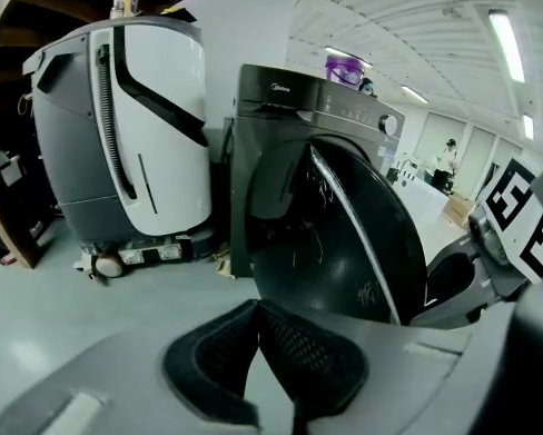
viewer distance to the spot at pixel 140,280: 65.9 cm.
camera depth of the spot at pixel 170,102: 42.3 cm.
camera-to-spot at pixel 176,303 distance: 62.7 cm.
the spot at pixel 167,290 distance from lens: 66.1 cm.
